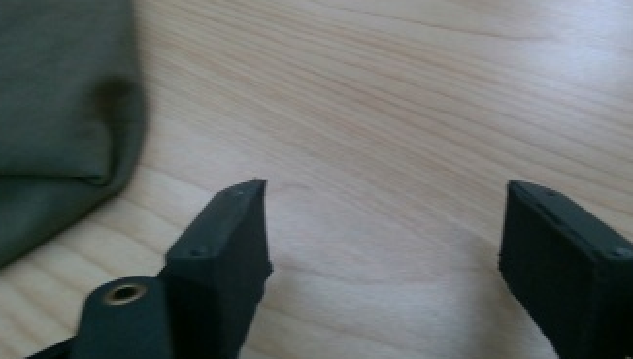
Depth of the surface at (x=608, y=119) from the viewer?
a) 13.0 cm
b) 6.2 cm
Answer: a
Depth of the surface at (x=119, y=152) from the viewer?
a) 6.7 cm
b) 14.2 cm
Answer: b
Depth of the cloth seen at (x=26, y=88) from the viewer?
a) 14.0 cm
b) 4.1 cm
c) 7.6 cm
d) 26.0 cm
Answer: a
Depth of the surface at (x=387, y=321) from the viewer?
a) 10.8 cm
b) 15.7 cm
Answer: a
